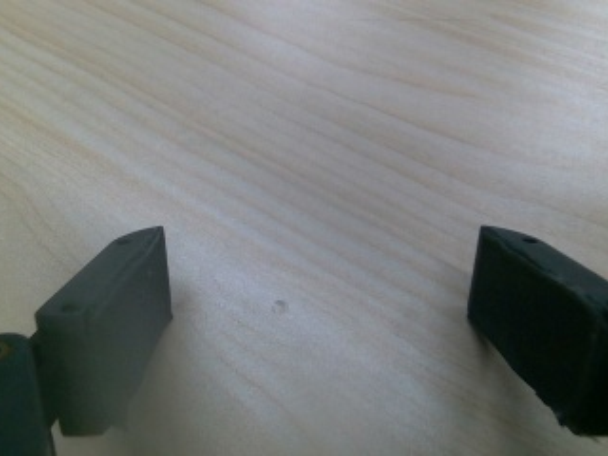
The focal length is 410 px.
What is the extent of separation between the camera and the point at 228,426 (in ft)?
0.296

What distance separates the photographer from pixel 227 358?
0.319ft

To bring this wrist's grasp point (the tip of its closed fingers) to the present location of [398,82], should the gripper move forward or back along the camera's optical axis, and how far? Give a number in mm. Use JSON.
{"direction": "forward", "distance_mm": 32}

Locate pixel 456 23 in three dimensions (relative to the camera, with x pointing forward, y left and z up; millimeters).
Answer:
(162, -59, 79)

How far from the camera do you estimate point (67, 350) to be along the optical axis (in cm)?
5.8

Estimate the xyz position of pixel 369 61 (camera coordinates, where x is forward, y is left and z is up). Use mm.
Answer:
(150, -23, 60)

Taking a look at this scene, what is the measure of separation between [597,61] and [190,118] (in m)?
0.147

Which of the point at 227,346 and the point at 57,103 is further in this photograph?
the point at 57,103

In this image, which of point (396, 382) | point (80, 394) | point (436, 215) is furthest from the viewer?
point (436, 215)

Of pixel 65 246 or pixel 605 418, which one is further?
pixel 65 246

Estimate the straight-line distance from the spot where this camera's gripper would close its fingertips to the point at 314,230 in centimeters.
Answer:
0.6

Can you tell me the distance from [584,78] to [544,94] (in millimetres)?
18

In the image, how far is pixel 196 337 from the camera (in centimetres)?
9.9

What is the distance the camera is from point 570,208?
0.400 feet

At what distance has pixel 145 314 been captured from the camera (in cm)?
7.7

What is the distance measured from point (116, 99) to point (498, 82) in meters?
0.132

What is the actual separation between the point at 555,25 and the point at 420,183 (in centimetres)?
9.8

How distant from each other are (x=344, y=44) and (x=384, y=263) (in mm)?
89

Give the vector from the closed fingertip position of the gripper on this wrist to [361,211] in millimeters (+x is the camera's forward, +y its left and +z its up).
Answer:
(6, -13, 11)

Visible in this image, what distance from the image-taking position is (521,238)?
8.4 centimetres

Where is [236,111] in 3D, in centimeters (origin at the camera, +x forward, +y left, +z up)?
(13.6, 2.2, 3.9)

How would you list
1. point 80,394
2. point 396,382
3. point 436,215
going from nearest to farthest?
1. point 80,394
2. point 396,382
3. point 436,215

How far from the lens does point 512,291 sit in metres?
0.079

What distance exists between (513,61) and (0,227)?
0.580 ft

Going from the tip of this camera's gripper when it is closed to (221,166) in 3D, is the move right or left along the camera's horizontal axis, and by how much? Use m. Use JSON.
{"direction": "left", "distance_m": 0.029}

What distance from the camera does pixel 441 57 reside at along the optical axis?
0.152 meters

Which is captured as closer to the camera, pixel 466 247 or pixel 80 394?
pixel 80 394
